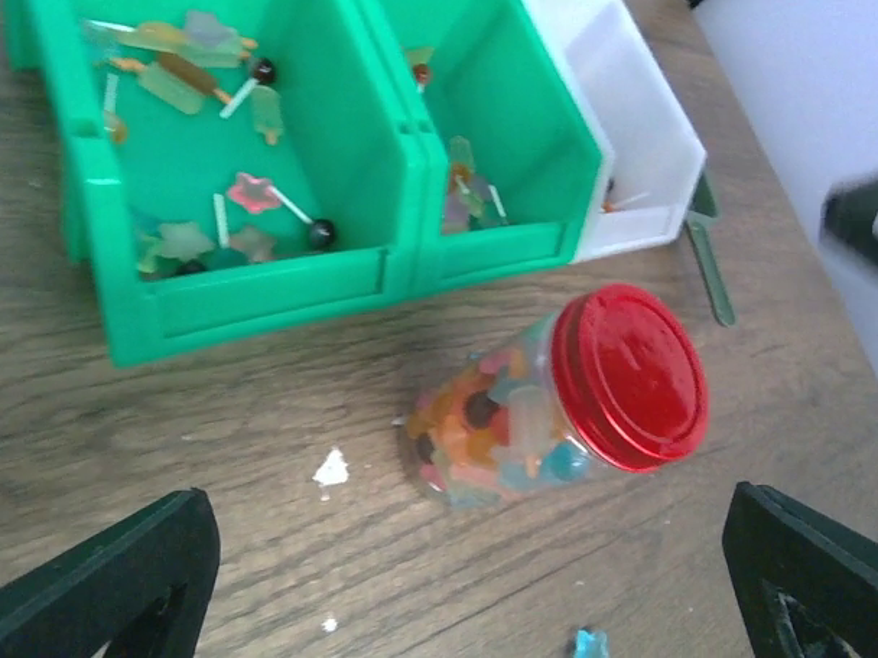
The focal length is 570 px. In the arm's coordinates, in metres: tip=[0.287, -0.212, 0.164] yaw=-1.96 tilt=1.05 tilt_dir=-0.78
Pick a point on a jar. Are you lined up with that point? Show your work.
Jar: at (595, 390)
Going straight down, the gripper lands at: (243, 576)
Error right in the image ≈ 0.066 m
Error up in the image ≈ 0.047 m
Image right, in the arm's axes = (cos(yaw), sin(yaw)) = (cos(-1.96), sin(-1.96)) = (-0.379, -0.925)
Image up, in the arm's axes = (-sin(yaw), cos(yaw)) = (0.925, -0.379)
Move = error right * image right + error up * image up = 0.066 * (-0.379, -0.925) + 0.047 * (0.925, -0.379) = (0.018, -0.079) m
Goal = tip + move = (0.287, -0.212) + (0.018, -0.079) = (0.305, -0.291) m
Distance to move = sqrt(0.018^2 + (-0.079)^2) = 0.081 m
Lined up (within 0.02 m)? 0.081 >= 0.02, so no
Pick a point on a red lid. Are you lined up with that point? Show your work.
Red lid: at (627, 368)
Going straight down, the gripper lands at: (243, 576)
Error right in the image ≈ 0.083 m
Error up in the image ≈ 0.058 m
Image right, in the arm's axes = (cos(yaw), sin(yaw)) = (cos(-1.96), sin(-1.96)) = (-0.379, -0.925)
Image up, in the arm's axes = (-sin(yaw), cos(yaw)) = (0.925, -0.379)
Move = error right * image right + error up * image up = 0.083 * (-0.379, -0.925) + 0.058 * (0.925, -0.379) = (0.022, -0.099) m
Goal = tip + move = (0.287, -0.212) + (0.022, -0.099) = (0.309, -0.311) m
Distance to move = sqrt(0.022^2 + (-0.099)^2) = 0.101 m
Lined up (within 0.02 m)? 0.101 >= 0.02, so no
